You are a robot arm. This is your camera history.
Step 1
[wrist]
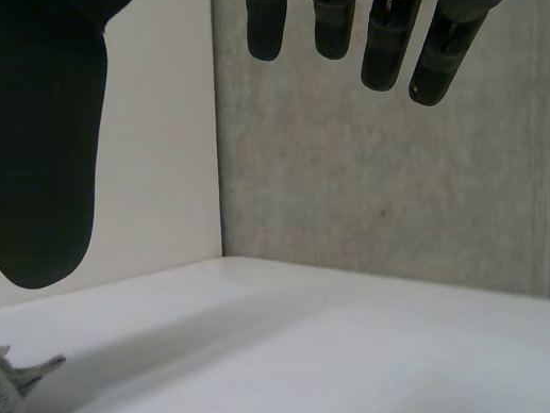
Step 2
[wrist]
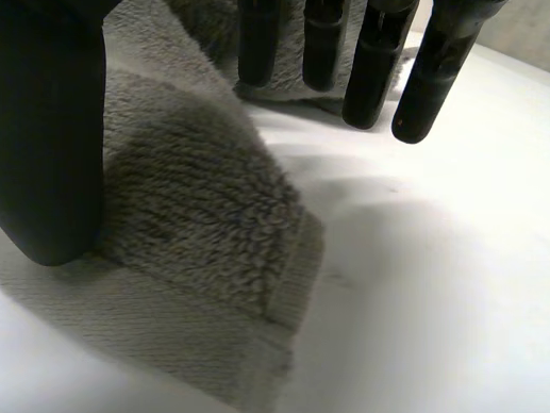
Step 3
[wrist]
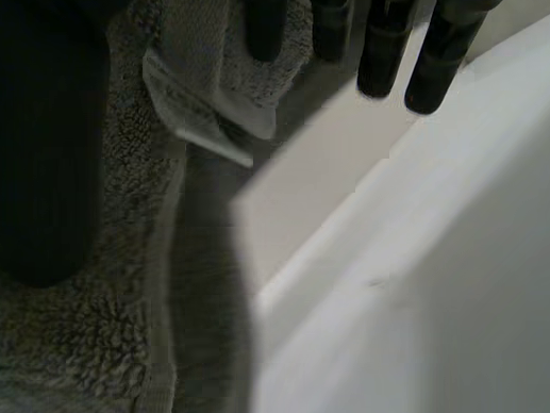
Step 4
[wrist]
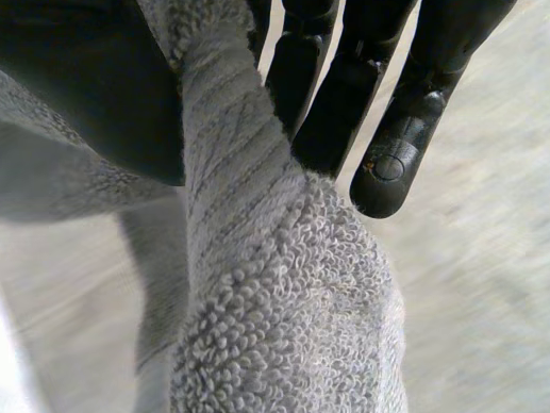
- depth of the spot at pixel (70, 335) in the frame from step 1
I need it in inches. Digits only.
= 17.5
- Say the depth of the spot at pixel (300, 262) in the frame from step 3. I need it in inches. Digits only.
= 21.8
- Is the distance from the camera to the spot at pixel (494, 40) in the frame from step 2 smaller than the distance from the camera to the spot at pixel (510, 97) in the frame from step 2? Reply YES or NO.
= NO
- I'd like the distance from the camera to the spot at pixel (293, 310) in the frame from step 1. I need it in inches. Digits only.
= 20.4
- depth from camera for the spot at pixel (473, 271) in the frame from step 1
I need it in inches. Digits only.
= 22.9
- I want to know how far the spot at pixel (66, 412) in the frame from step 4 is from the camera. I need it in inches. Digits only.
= 19.7
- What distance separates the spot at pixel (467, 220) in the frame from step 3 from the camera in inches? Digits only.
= 13.3
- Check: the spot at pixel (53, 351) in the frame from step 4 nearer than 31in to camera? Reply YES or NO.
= YES
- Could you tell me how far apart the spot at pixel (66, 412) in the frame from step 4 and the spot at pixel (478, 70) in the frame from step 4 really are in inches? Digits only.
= 28.3
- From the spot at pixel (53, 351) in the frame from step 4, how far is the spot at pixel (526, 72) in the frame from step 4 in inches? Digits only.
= 29.5
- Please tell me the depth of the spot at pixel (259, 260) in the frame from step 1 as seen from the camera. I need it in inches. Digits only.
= 32.3
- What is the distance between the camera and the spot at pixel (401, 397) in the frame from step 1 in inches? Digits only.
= 12.0
